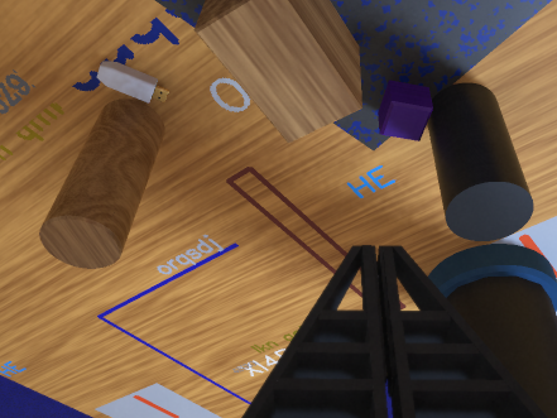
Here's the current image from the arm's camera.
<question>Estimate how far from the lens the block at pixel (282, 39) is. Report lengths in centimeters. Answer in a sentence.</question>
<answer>The block at pixel (282, 39) appears at a camera distance of 21.5 cm.</answer>
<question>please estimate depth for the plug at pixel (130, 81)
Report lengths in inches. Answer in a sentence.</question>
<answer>The plug at pixel (130, 81) sits 11.4 in from the camera.</answer>
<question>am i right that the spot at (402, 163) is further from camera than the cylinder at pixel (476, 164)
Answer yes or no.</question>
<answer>Yes</answer>
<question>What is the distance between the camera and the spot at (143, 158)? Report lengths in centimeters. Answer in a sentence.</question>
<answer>The camera sees the spot at (143, 158) at a depth of 28.9 cm.</answer>
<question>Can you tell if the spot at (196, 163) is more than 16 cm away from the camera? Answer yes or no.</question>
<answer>Yes</answer>
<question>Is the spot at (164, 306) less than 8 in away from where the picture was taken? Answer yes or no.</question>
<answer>No</answer>
